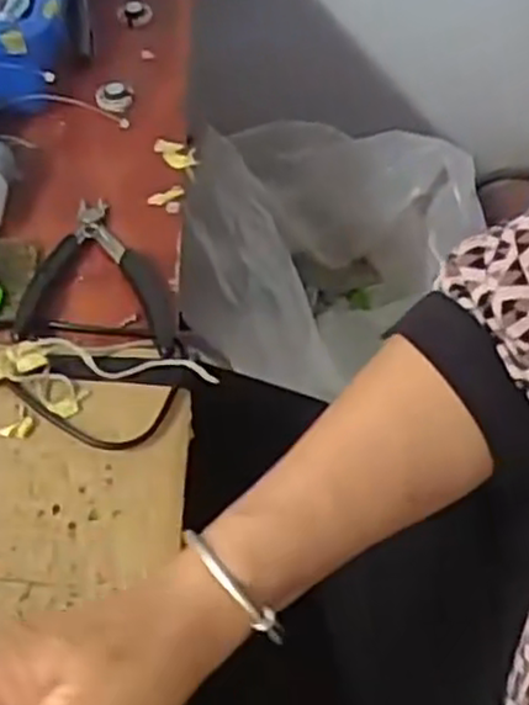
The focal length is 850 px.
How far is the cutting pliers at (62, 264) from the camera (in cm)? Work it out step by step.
Edges: (15, 314), (177, 314)
Physical span across the view ≈ 9.4 cm
Span in pixels = 177 − 15 = 162 px
Depth = focal length × physical span ÷ span in pixels = 850 × 9.4 ÷ 162 = 49.3 cm
